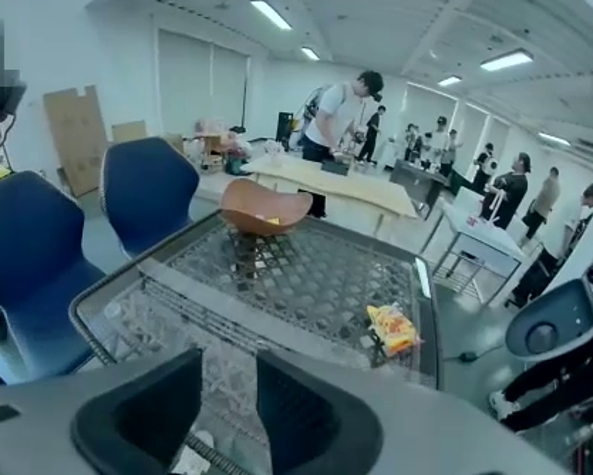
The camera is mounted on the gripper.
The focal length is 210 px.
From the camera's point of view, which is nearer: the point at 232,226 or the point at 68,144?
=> The point at 232,226.
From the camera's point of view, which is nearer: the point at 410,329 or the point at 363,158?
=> The point at 410,329.
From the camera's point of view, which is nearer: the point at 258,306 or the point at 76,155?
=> The point at 258,306.
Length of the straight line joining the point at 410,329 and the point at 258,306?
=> Around 25.7 cm.
